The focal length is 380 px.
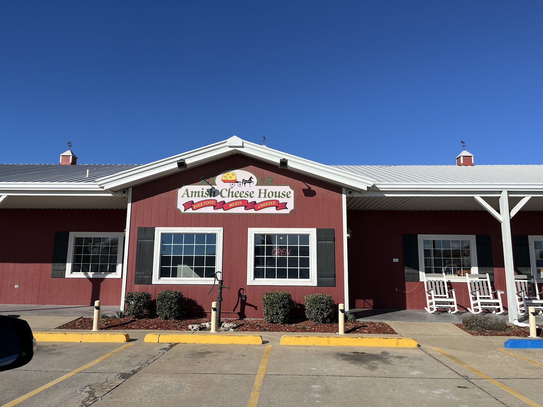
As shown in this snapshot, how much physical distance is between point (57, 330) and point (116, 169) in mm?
7368

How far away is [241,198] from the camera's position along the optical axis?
33.9 feet

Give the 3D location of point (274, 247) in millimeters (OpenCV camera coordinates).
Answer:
(69, 1177, 10188)

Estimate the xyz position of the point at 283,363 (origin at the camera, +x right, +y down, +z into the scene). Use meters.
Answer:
(0.19, 2.61, 6.22)

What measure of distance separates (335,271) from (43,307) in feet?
29.2

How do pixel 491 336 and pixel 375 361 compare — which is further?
pixel 491 336

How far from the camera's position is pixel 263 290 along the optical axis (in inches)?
392

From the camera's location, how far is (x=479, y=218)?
484 inches

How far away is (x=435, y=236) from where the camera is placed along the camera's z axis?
12.2m

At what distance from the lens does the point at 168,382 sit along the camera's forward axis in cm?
529

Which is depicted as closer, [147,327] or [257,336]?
[257,336]

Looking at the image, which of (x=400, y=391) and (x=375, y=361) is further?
(x=375, y=361)

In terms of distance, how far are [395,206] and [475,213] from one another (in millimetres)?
2754

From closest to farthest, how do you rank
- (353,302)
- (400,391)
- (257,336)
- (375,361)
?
1. (400,391)
2. (375,361)
3. (257,336)
4. (353,302)

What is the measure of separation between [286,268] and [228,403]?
565 centimetres

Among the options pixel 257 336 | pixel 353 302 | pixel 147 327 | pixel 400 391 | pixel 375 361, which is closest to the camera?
pixel 400 391

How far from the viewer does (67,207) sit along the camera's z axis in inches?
486

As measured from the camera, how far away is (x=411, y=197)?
34.6ft

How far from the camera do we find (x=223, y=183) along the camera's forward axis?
10.4 metres

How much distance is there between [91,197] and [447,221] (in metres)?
10.9

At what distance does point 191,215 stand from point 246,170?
1.92m

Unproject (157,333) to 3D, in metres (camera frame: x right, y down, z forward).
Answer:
(-2.52, 2.86, 8.41)

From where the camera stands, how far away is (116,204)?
1188 centimetres
